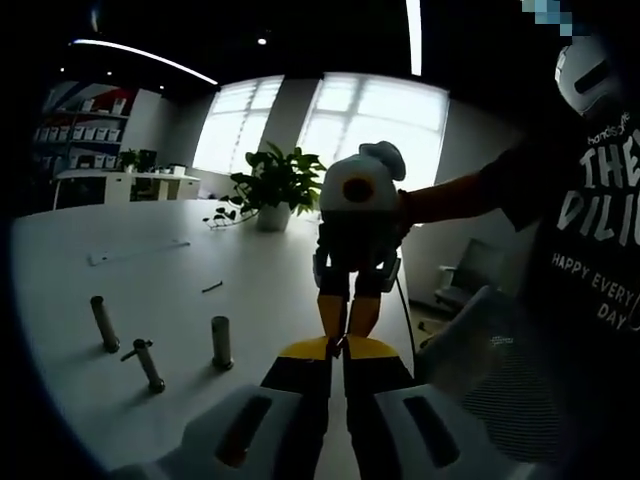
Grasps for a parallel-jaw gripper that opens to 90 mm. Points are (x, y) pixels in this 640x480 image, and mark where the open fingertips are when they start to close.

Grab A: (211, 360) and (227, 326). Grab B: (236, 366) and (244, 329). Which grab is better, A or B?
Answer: A

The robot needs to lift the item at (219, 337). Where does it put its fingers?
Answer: [[203, 337], [239, 346]]

